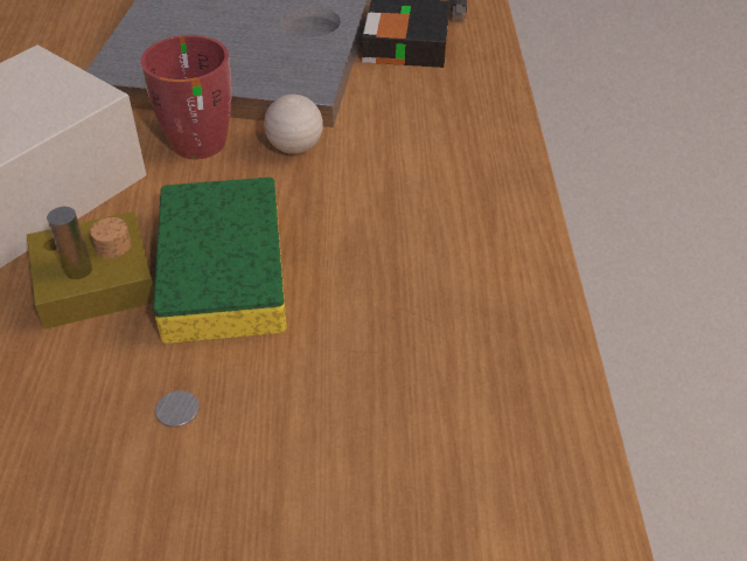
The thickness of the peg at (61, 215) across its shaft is 16 millimetres.
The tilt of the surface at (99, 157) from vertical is 0 degrees.
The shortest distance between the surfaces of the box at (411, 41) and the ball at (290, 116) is 105 millimetres.
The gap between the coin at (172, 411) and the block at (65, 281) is 74 millimetres.
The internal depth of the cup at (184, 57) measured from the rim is 68 millimetres.
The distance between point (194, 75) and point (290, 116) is 86 millimetres.
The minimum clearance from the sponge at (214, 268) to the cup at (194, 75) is 55 millimetres.
